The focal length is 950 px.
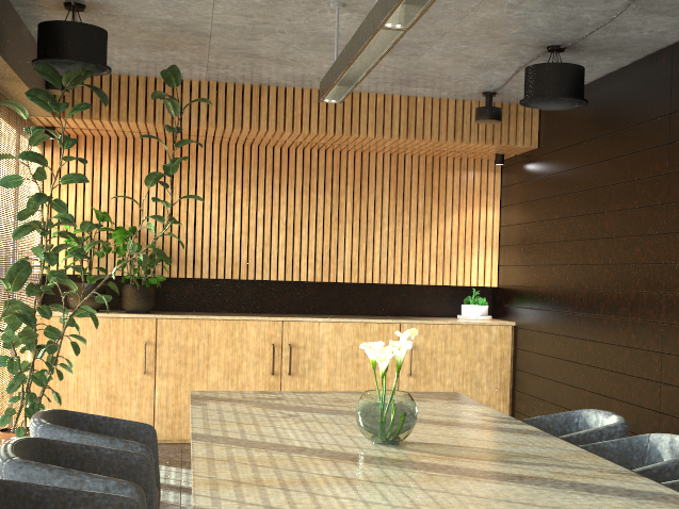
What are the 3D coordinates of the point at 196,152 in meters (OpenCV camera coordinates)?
(-1.52, -1.09, 10.28)

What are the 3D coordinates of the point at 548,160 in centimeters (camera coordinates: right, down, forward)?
(205, -92, 921)

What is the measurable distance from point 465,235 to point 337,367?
218 cm

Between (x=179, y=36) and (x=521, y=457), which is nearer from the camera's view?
(x=521, y=457)

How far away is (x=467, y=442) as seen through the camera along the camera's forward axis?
4501mm

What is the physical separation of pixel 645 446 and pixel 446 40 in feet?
11.5

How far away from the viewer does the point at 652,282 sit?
699 cm

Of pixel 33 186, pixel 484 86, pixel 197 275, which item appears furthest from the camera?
pixel 197 275

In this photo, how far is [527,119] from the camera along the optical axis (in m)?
9.47

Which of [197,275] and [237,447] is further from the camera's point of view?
[197,275]

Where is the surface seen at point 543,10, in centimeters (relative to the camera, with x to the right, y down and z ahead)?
(133, -160, 619)

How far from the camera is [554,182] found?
9.01 metres

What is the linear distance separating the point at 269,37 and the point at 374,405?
12.5 ft

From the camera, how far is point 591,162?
26.9ft

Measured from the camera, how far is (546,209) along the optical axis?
9206 mm

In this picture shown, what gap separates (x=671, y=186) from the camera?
6.79m

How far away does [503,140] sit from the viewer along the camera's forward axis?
9.42 metres

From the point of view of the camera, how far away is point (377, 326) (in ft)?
31.9

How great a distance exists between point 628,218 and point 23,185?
5.32m

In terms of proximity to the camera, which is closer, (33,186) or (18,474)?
(18,474)

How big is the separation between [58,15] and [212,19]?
3.60 ft

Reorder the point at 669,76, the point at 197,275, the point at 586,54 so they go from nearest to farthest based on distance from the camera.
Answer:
the point at 669,76 < the point at 586,54 < the point at 197,275

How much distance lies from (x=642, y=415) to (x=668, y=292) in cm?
101
